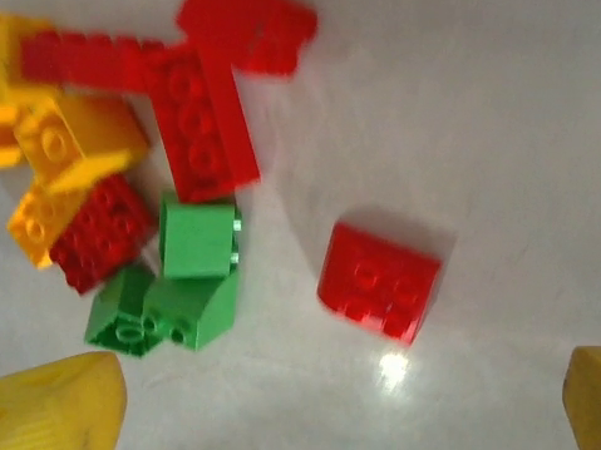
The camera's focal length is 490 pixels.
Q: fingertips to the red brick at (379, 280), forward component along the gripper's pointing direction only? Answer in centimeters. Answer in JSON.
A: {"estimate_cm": 8.3}
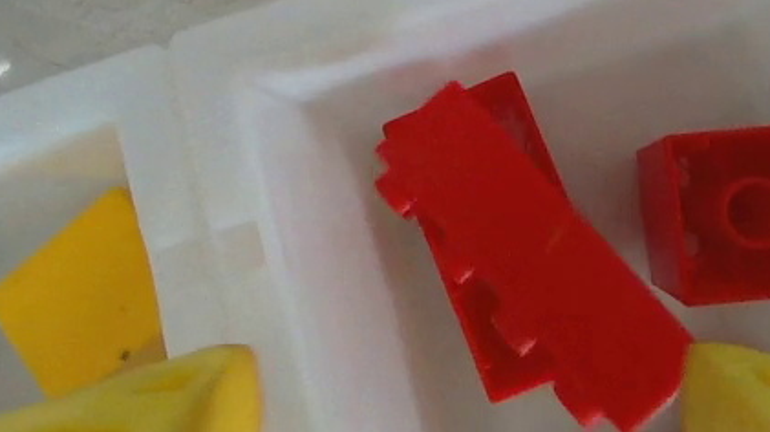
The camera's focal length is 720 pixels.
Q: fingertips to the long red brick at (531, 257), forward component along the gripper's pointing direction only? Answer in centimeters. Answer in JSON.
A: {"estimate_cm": 3.0}
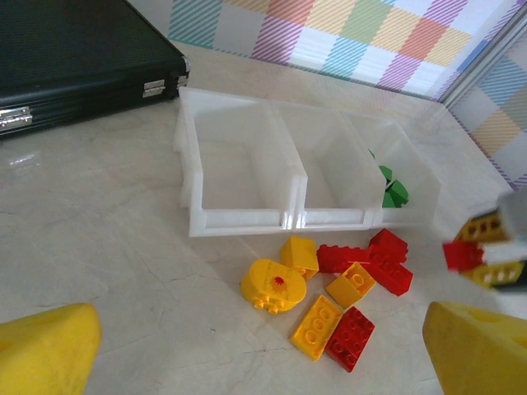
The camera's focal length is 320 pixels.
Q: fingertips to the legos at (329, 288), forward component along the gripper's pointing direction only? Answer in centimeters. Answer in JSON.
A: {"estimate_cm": 22.0}
